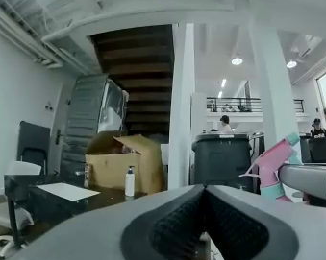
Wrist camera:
Estimate, in the real 3D scene, the distance from the point at <313, 109> to the point at <240, 230>. [m] -> 8.86
Range to the point at <124, 99>? [m] -> 2.02
The point at <78, 198> further away than the point at <82, 7>? True or false? -> false
please estimate depth for the point at <165, 170>
[m] -> 1.72
Determine whether the point at <240, 230> is located at a distance greater than 0.13 m from the camera. True or false? -> false
